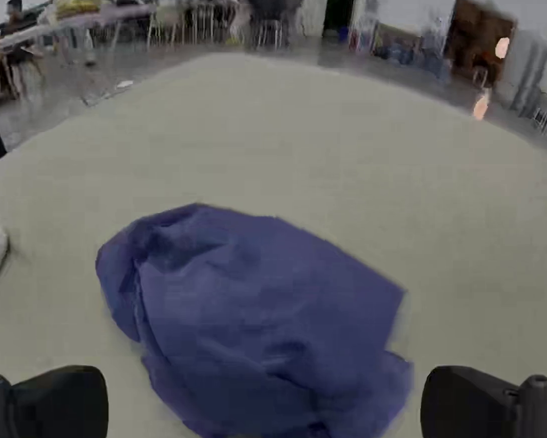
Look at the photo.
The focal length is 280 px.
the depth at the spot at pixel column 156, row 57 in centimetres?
330 cm.
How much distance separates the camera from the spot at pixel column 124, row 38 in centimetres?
446 cm.
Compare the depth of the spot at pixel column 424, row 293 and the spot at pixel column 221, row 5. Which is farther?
The spot at pixel column 221, row 5.
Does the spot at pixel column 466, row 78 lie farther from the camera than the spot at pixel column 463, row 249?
Yes.
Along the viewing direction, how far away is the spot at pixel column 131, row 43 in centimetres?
449 cm.
